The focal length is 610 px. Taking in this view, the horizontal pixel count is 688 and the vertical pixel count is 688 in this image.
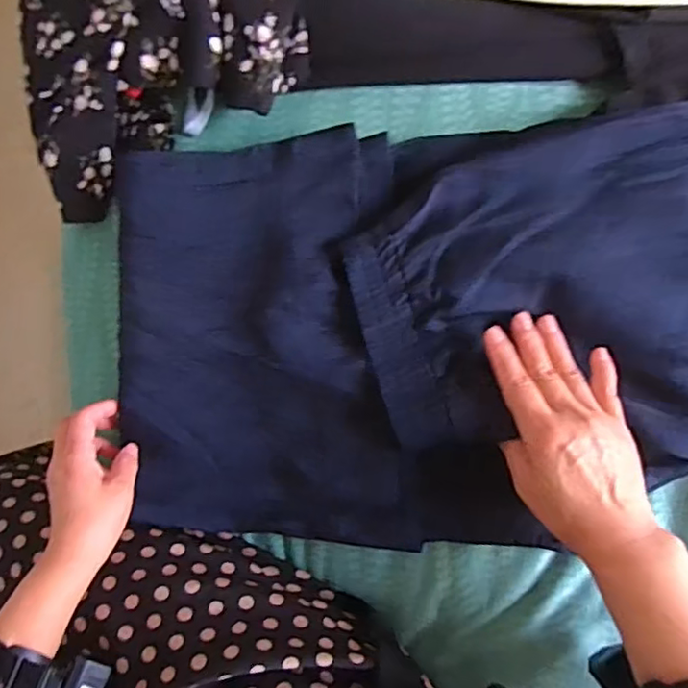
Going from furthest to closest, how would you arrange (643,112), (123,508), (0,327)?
1. (0,327)
2. (643,112)
3. (123,508)

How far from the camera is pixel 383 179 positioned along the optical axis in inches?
19.68

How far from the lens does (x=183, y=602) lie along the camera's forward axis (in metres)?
0.426

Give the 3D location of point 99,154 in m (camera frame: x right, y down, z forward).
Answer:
(-0.217, -0.163, 0.536)

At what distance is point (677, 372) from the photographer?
464mm

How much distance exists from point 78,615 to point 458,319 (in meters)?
0.363

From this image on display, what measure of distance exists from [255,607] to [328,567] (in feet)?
0.265

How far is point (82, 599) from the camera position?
16.58 inches

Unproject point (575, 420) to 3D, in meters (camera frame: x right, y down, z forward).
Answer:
(0.146, 0.053, 0.415)

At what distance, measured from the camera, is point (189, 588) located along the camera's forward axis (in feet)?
1.422

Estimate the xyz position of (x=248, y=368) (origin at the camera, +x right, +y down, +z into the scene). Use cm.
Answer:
(-7.8, 2.2, 48.3)

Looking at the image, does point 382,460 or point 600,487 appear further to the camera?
point 382,460

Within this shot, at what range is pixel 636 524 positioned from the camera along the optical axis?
0.389 metres

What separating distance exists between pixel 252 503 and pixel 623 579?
26.8cm

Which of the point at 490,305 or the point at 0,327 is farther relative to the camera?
the point at 0,327

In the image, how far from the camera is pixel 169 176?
0.507 m

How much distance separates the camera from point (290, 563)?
504mm

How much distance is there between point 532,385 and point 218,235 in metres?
0.265

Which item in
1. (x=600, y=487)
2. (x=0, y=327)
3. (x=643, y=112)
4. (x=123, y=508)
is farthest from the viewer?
(x=0, y=327)

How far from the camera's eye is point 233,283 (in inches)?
19.46

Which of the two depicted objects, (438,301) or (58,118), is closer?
(438,301)

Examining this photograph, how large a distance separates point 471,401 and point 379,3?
33.5cm

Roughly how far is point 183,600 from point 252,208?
1.023ft
